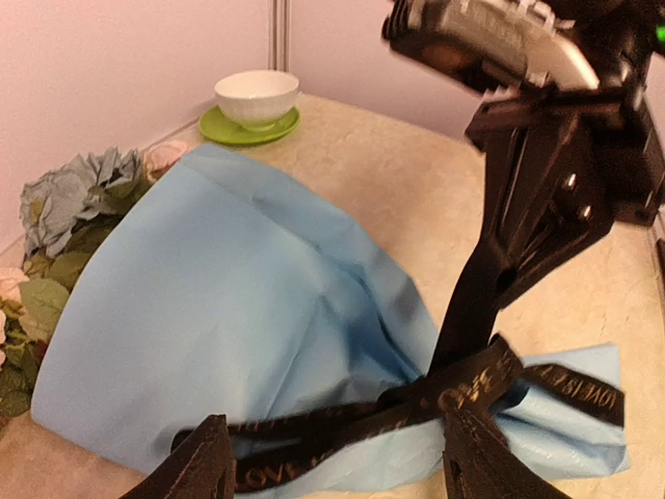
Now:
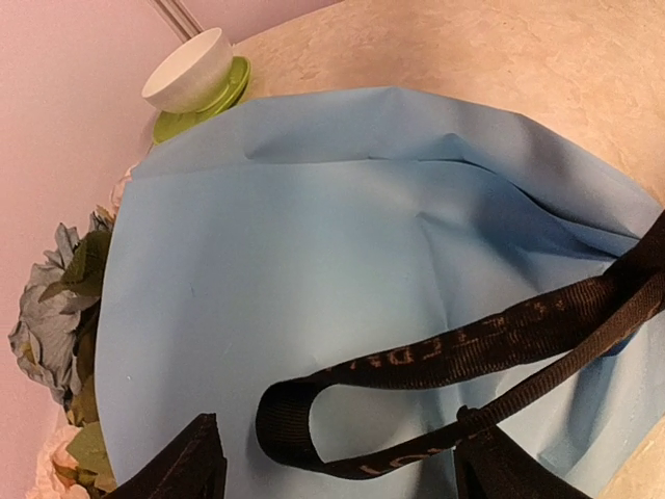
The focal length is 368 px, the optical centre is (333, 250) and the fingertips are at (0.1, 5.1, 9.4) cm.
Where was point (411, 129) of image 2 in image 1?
[346, 248]
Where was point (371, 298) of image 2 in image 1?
[265, 320]
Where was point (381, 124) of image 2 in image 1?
[334, 234]
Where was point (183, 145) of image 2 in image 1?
[222, 165]
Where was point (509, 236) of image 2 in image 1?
[360, 337]
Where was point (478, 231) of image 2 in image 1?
[345, 325]
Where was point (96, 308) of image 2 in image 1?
[110, 218]
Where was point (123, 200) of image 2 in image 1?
[168, 171]
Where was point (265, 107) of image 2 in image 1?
[281, 180]
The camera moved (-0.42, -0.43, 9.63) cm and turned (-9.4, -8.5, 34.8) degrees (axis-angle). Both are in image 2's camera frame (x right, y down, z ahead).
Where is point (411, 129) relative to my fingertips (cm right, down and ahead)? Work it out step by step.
Same point in image 1: (346, 248)
Lens distortion: too large to triangulate
Depth ≈ 14.8 cm
Right of the camera ≈ 3.3 cm
Down from the camera ≈ -5.1 cm
From the fingertips = (right, down, depth) − fingertips = (3.3, -5.1, 14.8) − (0.1, 5.1, 9.4) = (3.2, -10.2, 5.4) cm
Would the fingertips close on that exact spot? no
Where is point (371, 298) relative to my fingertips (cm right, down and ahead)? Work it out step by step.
Same point in image 1: (265, 320)
Lens distortion: small
Without the rotation = (265, 320) rotated by (9.4, 8.5, -34.8) degrees = (351, 271)
Shift in y = 271 − 298 = -27 px
Pixels from centre = 271 − 250 = 21 px
Depth = (focal length × move down − pixels from centre × move ahead) ÷ shift = (368 × (-0.43) − 21 × 9.63) ÷ (-27) = (-158.24 − 202.23) ÷ (-27) = -360.47 ÷ (-27) = 13.4 cm
Right of the camera = (x − centre x) × depth ÷ focal length = (371 − 333) × 13.4 ÷ 368 = 1.4 cm
Down from the camera = (y − centre y) × depth ÷ focal length = (298 − 250) × 13.4 ÷ 368 = 1.7 cm
From the fingertips = (right, down, depth) − fingertips = (1.4, 1.7, 13.4) − (0.1, 5.1, 9.4) = (1.3, -3.4, 4.0) cm
Would the fingertips close on that exact spot? no
